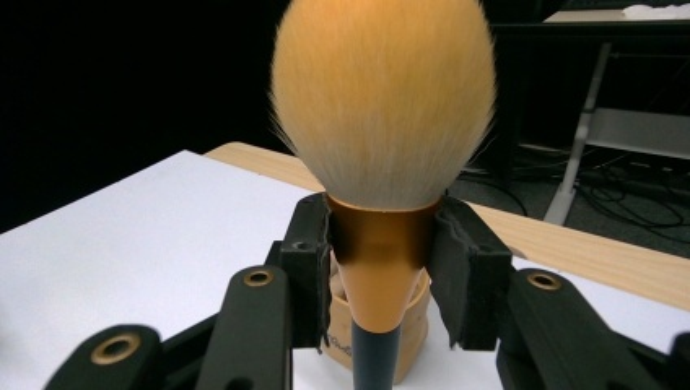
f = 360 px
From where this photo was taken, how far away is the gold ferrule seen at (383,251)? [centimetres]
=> About 8.6 centimetres.
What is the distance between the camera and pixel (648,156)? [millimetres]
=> Its depth is about 1566 millimetres.
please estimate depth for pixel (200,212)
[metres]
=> Roughly 0.462 metres from the viewpoint.
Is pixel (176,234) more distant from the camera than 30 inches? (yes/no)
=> No.
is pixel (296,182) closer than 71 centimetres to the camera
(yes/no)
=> Yes.
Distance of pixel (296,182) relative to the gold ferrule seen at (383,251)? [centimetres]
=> That's roughly 45.3 centimetres.
